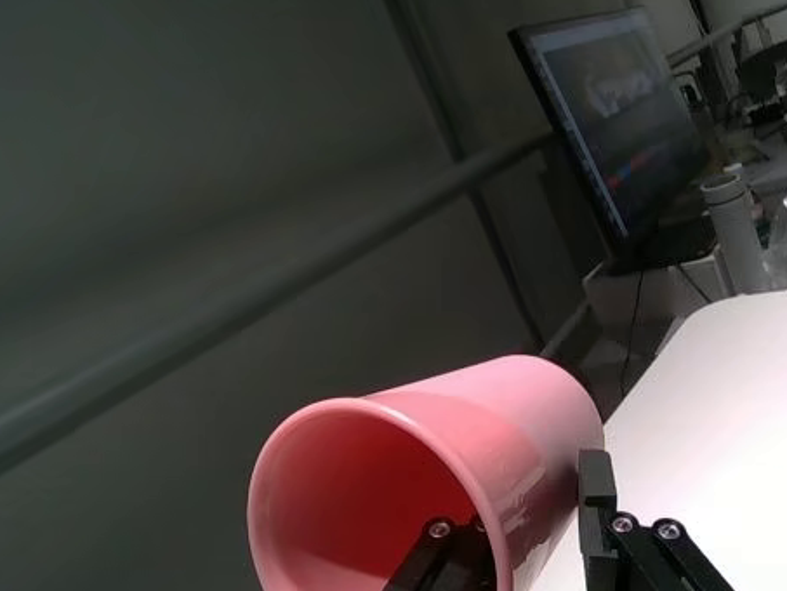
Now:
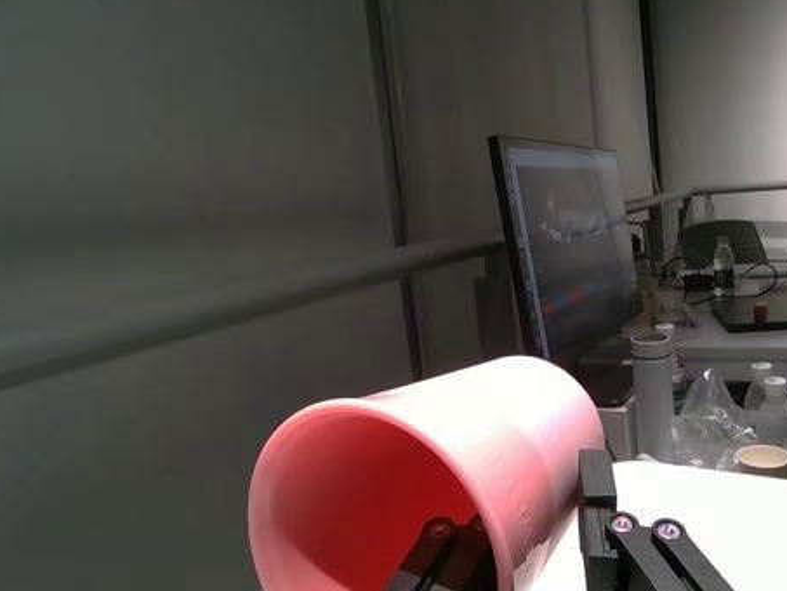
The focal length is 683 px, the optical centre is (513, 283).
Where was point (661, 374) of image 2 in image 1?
[739, 214]
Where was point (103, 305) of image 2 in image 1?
[219, 288]
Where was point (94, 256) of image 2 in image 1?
[198, 248]
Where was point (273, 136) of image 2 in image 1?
[313, 94]
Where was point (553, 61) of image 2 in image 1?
out of view
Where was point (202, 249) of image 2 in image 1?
[284, 216]
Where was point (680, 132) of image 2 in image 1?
out of view
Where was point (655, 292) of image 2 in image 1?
[722, 137]
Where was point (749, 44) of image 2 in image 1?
out of view
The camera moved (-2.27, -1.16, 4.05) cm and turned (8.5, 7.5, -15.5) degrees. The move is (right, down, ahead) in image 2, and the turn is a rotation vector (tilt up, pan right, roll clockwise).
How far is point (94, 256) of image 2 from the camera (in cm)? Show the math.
In image 1: (198, 248)
Lens distortion: small
Without the rotation = (198, 248) rotated by (-8.5, -7.5, 15.5) degrees = (94, 248)
Shift in y = 248 - 256 = -8 px, too small to triangulate
Depth by eye: about 78.4 cm
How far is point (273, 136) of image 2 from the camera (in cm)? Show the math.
In image 1: (313, 94)
Lens distortion: small
Without the rotation = (313, 94) rotated by (-8.5, -7.5, 15.5) degrees = (268, 134)
Shift in x = 268 - 273 = -5 px, too small to triangulate
Depth by eye: about 103.5 cm
